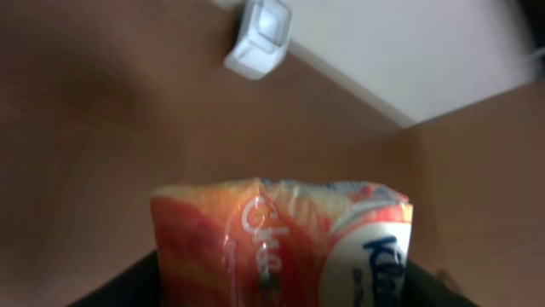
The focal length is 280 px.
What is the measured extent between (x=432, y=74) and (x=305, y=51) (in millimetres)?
383

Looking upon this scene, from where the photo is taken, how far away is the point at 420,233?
3.059ft

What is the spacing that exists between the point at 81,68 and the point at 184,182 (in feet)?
0.649

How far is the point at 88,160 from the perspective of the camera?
0.330m

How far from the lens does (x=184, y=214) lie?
0.220 ft

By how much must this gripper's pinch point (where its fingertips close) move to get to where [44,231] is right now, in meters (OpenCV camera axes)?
(-0.240, 0.048, 0.190)

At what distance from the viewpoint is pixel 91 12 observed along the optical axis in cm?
38.0

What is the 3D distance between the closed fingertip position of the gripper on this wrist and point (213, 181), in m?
0.358

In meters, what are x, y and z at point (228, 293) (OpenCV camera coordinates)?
(-0.011, 0.033, 0.064)

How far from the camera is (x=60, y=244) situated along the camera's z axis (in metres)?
0.292

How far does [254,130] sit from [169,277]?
0.468 meters

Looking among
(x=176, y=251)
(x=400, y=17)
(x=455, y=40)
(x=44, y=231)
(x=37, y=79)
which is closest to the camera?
(x=176, y=251)

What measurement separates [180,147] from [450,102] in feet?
2.956

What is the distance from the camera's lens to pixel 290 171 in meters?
0.568

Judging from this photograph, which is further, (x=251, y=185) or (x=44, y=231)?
(x=44, y=231)

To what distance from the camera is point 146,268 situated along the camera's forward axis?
7.0cm

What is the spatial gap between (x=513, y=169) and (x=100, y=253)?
3.471 ft

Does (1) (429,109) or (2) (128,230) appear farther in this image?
(1) (429,109)

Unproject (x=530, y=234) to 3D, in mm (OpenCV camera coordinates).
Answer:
(726, 230, 776)

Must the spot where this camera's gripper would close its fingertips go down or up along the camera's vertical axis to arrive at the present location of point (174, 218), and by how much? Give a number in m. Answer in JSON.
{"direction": "up", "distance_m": 0.018}

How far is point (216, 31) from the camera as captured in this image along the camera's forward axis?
53.4 cm

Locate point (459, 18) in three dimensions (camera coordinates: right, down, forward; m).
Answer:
(0.404, -0.296, 0.599)

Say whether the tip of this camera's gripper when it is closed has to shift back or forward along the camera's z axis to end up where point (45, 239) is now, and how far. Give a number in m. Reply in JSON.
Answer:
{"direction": "forward", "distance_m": 0.189}

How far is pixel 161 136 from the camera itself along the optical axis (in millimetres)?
401

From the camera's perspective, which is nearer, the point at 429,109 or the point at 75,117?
the point at 75,117

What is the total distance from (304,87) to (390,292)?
650 mm

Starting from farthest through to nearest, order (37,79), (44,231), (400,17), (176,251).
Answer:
(400,17), (37,79), (44,231), (176,251)
